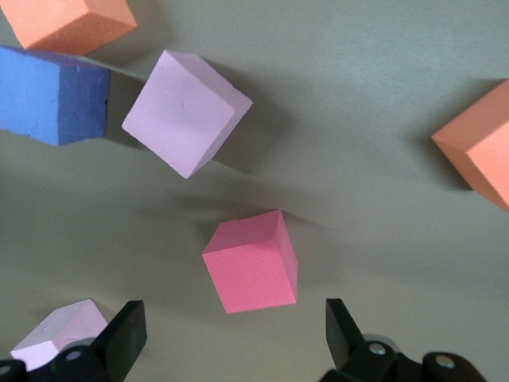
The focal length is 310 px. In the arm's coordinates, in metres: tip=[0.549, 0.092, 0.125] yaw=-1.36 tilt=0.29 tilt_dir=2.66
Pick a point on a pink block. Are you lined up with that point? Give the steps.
Pink block: at (250, 259)
Going straight down, the gripper lands at: (259, 238)
Error right in the image ≈ -0.006 m
Error up in the image ≈ -0.014 m
Image right, in the arm's axes = (cos(yaw), sin(yaw)) = (cos(-1.36), sin(-1.36)) = (0.209, -0.978)
Image up, in the arm's axes = (-sin(yaw), cos(yaw)) = (0.978, 0.209)
Move = error right × image right + error up × image up = -0.006 × (0.209, -0.978) + (-0.014) × (0.978, 0.209) = (-0.015, 0.003) m
New position = tip + move = (0.549, 0.092) + (-0.015, 0.003) = (0.534, 0.095) m
Length of the move = √((-0.015)² + 0.003²) = 0.015 m
Lined up (within 0.02 m)? 0.015 < 0.02, so yes
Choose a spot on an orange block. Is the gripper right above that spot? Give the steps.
Orange block: at (69, 27)
Going straight down, the gripper lands at: (259, 238)
Error right in the image ≈ -0.129 m
Error up in the image ≈ 0.148 m
Image right, in the arm's axes = (cos(yaw), sin(yaw)) = (cos(-1.36), sin(-1.36)) = (0.209, -0.978)
Image up, in the arm's axes = (-sin(yaw), cos(yaw)) = (0.978, 0.209)
Move = error right × image right + error up × image up = -0.129 × (0.209, -0.978) + 0.148 × (0.978, 0.209) = (0.118, 0.157) m
New position = tip + move = (0.549, 0.092) + (0.118, 0.157) = (0.667, 0.249) m
Length of the move = √(0.118² + 0.157²) = 0.196 m
Lined up (within 0.02 m)? 0.196 ≥ 0.02, so no
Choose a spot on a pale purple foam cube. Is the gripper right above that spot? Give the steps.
Pale purple foam cube: at (76, 322)
Going straight down, the gripper lands at: (259, 238)
Error right in the image ≈ -0.211 m
Error up in the image ≈ -0.136 m
Image right, in the arm's axes = (cos(yaw), sin(yaw)) = (cos(-1.36), sin(-1.36)) = (0.209, -0.978)
Image up, in the arm's axes = (-sin(yaw), cos(yaw)) = (0.978, 0.209)
Move = error right × image right + error up × image up = -0.211 × (0.209, -0.978) + (-0.136) × (0.978, 0.209) = (-0.177, 0.178) m
New position = tip + move = (0.549, 0.092) + (-0.177, 0.178) = (0.372, 0.270) m
Length of the move = √((-0.177)² + 0.178²) = 0.251 m
Lined up (within 0.02 m)? 0.251 ≥ 0.02, so no
